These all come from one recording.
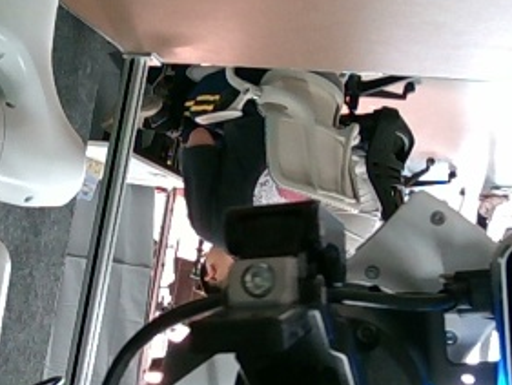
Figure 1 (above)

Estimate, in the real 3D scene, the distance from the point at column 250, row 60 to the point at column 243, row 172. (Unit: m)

0.84

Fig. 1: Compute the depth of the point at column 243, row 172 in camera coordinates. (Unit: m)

2.27

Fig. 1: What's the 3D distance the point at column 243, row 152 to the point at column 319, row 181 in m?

0.26

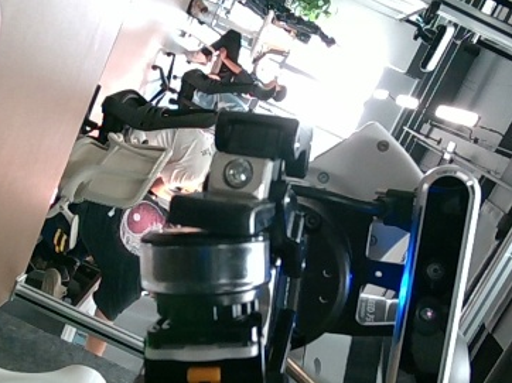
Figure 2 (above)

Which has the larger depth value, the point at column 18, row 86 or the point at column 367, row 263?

point at column 18, row 86

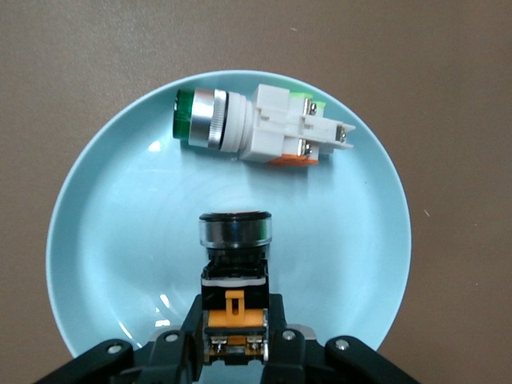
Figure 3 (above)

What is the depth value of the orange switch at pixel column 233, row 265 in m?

0.14

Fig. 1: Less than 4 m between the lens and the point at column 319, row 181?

Yes

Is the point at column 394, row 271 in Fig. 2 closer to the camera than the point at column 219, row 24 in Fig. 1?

Yes

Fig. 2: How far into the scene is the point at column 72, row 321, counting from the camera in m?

1.57

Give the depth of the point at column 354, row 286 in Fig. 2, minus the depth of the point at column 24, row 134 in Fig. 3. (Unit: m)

0.10

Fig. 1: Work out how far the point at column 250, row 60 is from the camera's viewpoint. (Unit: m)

1.45

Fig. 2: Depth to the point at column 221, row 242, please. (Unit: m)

0.14

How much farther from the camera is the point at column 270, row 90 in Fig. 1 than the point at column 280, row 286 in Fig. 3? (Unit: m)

2.16

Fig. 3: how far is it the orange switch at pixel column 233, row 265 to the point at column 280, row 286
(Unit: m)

0.05

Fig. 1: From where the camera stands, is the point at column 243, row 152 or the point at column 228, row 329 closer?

point at column 228, row 329

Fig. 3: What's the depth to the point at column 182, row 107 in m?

0.14

